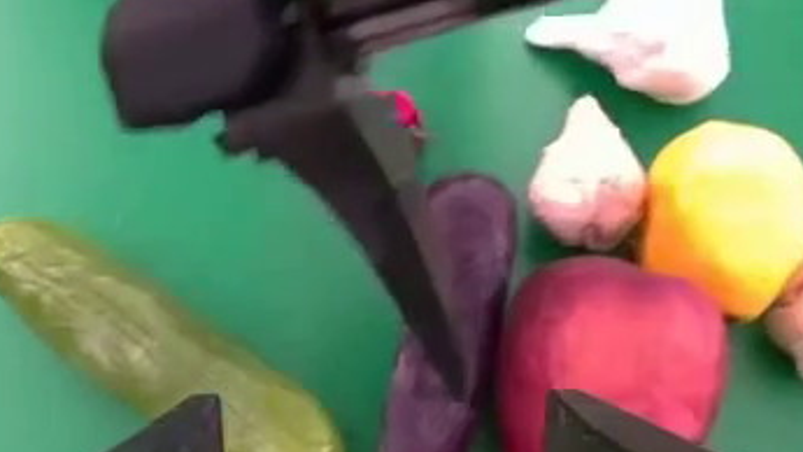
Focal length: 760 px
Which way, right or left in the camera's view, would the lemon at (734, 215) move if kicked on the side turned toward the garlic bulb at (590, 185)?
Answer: right
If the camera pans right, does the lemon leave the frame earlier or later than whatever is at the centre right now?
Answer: later
